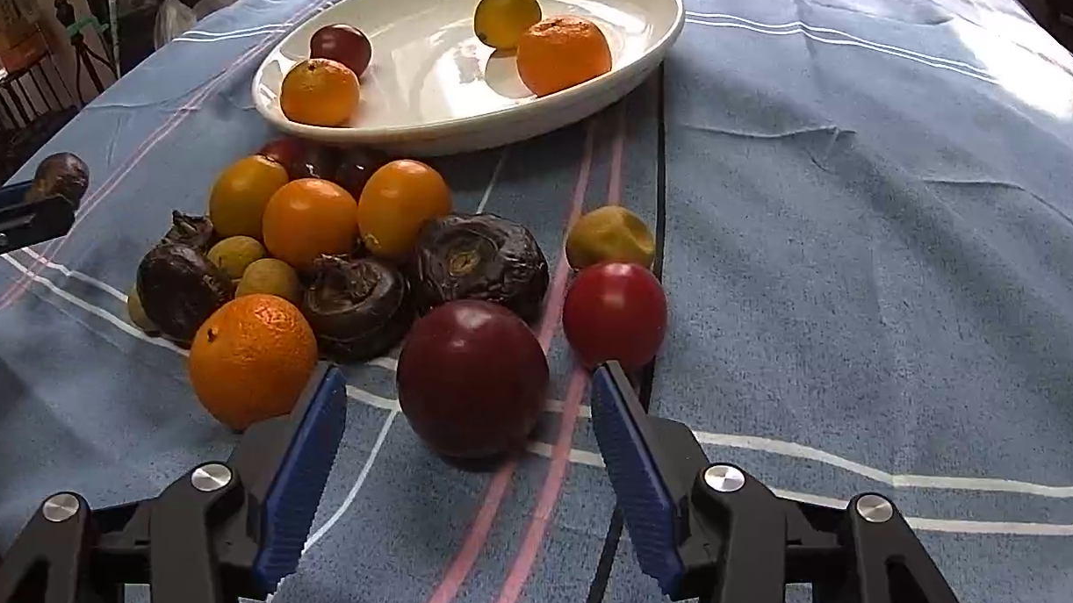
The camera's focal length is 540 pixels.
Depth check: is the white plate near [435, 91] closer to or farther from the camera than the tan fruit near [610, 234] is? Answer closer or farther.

farther

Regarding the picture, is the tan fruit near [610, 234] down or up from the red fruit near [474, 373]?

up

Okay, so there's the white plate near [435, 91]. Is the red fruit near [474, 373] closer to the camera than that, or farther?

closer

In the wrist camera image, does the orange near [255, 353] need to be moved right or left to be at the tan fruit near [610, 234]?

right

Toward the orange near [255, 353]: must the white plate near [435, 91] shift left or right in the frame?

left

